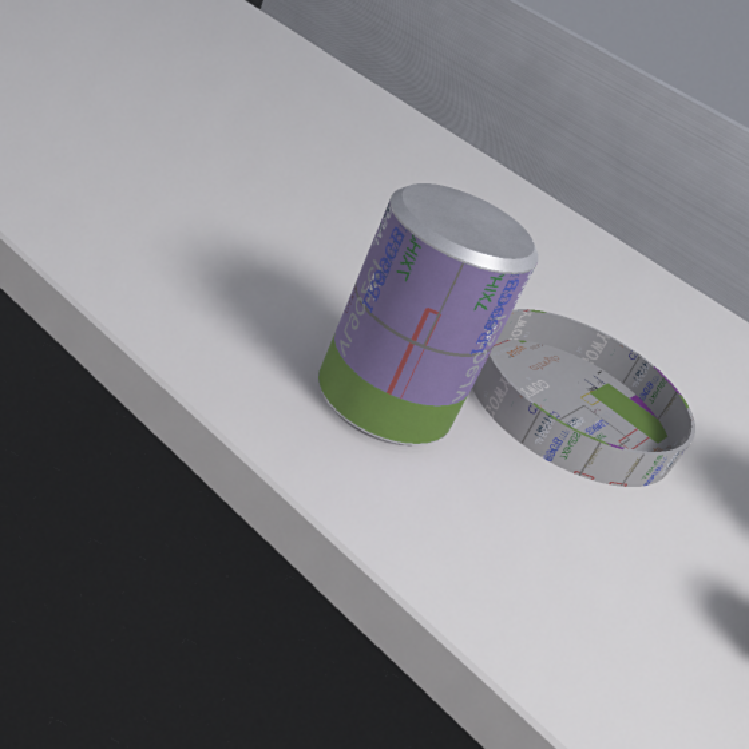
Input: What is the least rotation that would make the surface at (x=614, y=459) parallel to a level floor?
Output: 89°
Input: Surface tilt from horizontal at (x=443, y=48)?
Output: 90°
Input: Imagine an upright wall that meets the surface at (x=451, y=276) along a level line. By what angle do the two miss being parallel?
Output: 0°
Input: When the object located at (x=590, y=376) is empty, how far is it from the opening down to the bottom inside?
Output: 22 mm
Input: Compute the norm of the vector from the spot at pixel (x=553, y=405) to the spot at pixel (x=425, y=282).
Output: 168 mm
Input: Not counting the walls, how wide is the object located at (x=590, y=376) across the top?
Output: 129 mm
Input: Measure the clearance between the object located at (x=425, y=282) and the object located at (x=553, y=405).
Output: 27 mm
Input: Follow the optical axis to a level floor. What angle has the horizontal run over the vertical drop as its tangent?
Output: 59°
